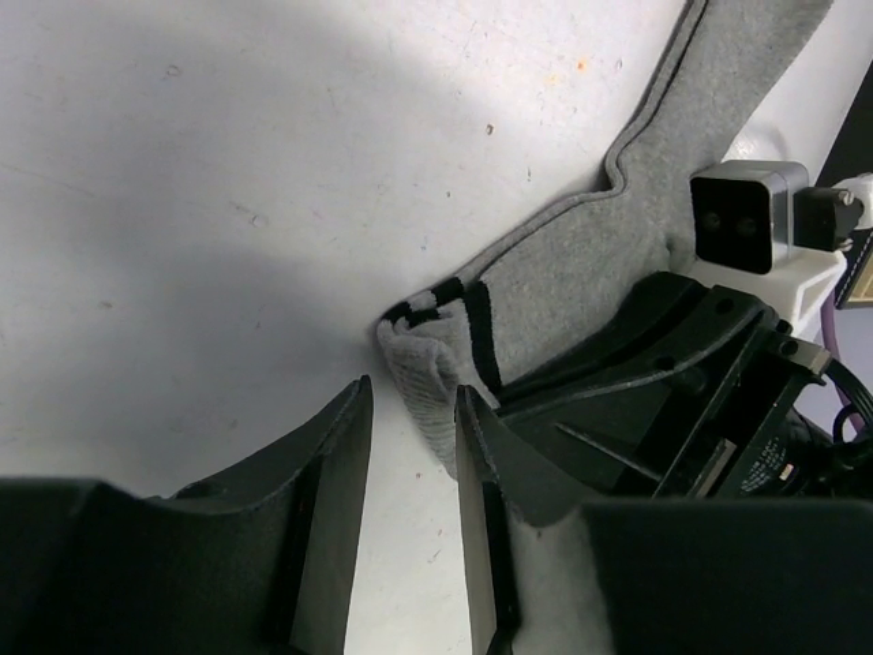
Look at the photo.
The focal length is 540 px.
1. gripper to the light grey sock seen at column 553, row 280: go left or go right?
right
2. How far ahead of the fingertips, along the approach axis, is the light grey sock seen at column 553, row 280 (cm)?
6.0 cm
